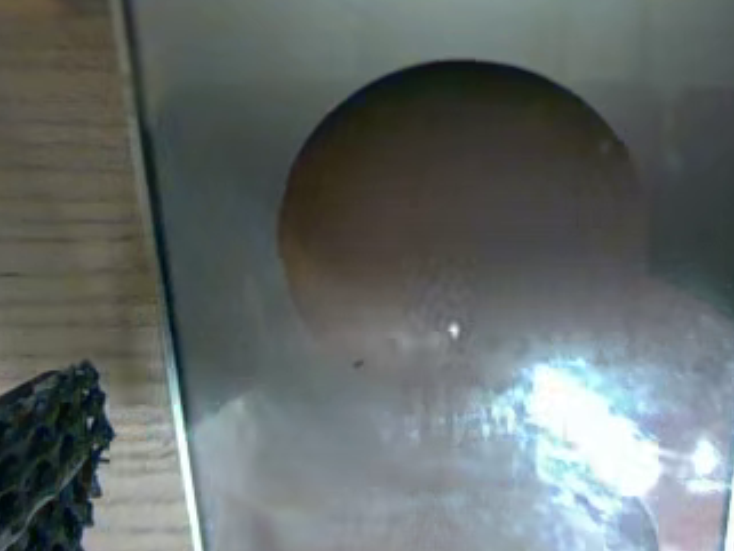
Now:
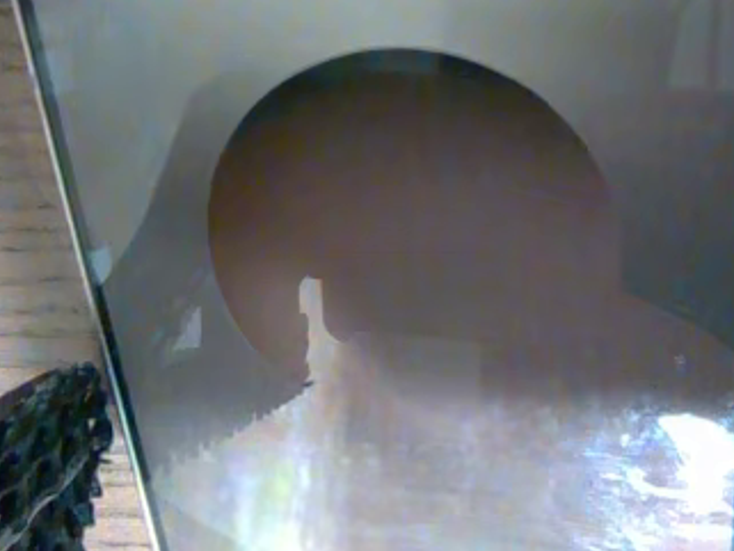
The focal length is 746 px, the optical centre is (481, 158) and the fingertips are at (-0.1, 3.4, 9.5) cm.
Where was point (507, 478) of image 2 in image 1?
[535, 447]
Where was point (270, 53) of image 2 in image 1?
[357, 60]
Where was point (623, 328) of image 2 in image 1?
[644, 308]
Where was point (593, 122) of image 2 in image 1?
[631, 128]
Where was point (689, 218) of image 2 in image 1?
[705, 212]
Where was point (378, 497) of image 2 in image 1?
[415, 468]
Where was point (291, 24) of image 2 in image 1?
[379, 34]
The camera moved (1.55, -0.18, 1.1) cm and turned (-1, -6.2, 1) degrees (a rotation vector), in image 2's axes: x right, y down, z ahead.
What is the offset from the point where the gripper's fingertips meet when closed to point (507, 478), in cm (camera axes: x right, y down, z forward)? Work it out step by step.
In image 1: (535, 447)
Lens distortion: small
With the camera's turn undone = (535, 447) rotated by (1, 6.2, -1) degrees = (621, 434)
Shift in x = 621 − 507 = 114 px
Pixels from centre = 621 − 481 = 140 px
Depth = (focal length × move right − pixels from centre × move ahead) / shift = (746 × 1.55 − 140 × 1.1) / 114 = (1156.3 − 154) / 114 = 1002.3 / 114 = 8.8 cm
Right of the camera = (x − centre x) × depth / focal length = (507 − 481) × 8.8 / 746 = 0.3 cm
Down from the camera = (y − centre y) × depth / focal length = (478 − 158) × 8.8 / 746 = 3.8 cm
Offset = (right, down, depth) − fingertips = (0.3, 3.8, 8.8) − (-0.1, 3.4, 9.5) = (0.4, 0.4, -0.7) cm
Between the fingers? yes
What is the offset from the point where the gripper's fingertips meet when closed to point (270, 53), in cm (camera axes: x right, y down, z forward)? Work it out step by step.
In image 1: (357, 60)
Lens distortion: small
With the camera's turn undone = (357, 60) rotated by (1, 6.2, -1) degrees = (437, 49)
Shift in x = 437 − 270 = 167 px
Pixels from centre = 437 − 481 = -44 px
Depth = (focal length × move right − pixels from centre × move ahead) / shift = (746 × 1.55 − (-44) × 1.1) / 167 = (1156.3 − (-48.4)) / 167 = 1204.7 / 167 = 7.2 cm
Right of the camera = (x − centre x) × depth / focal length = (270 − 481) × 7.2 / 746 = -2.0 cm
Down from the camera = (y − centre y) × depth / focal length = (53 − 158) × 7.2 / 746 = -1.0 cm
Offset = (right, down, depth) − fingertips = (-2.0, -1.0, 7.2) − (-0.1, 3.4, 9.5) = (-1.9, -4.4, -2.3) cm
Between the fingers? no
